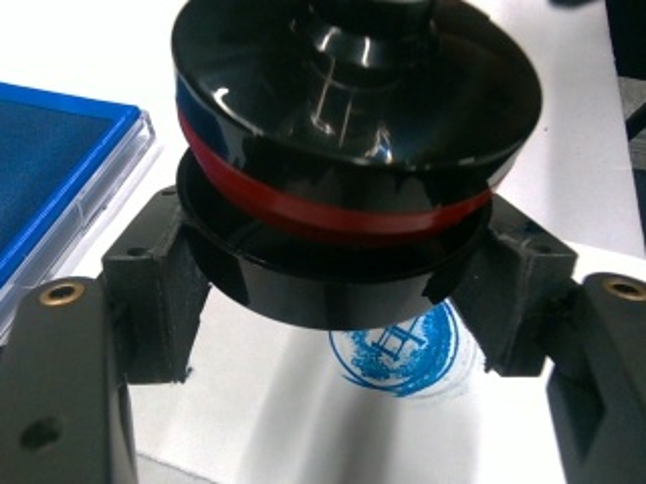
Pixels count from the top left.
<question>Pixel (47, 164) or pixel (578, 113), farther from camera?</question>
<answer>pixel (578, 113)</answer>
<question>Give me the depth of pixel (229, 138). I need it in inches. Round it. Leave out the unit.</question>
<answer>2</answer>
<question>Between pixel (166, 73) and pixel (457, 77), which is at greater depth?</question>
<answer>pixel (166, 73)</answer>
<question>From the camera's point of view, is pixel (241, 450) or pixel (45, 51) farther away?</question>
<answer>pixel (45, 51)</answer>
